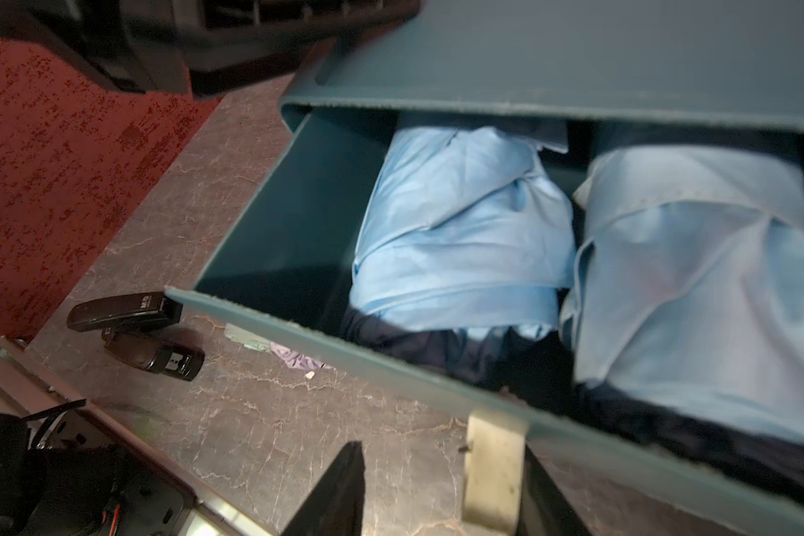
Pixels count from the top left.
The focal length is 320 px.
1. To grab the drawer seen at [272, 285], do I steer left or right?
left
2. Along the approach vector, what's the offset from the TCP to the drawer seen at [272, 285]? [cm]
3.9 cm
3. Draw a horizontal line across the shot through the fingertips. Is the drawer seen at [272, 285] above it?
yes
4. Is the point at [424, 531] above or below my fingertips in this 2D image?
below
